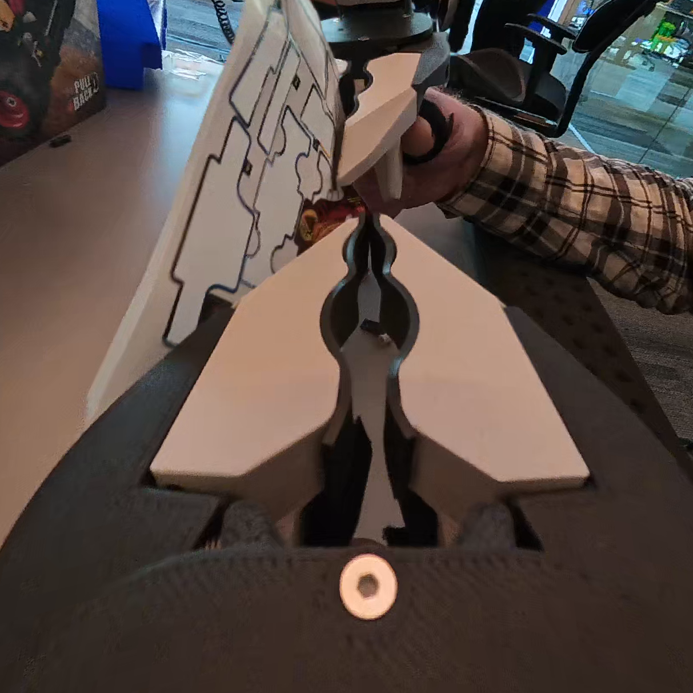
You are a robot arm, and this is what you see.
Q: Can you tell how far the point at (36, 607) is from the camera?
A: It's about 59 mm away.
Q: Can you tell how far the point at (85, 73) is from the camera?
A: It's about 356 mm away.
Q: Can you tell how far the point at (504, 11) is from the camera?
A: It's about 1907 mm away.
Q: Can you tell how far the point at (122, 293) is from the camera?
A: It's about 272 mm away.
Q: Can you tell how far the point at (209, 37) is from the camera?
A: It's about 2473 mm away.
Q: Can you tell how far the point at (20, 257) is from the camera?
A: It's about 273 mm away.
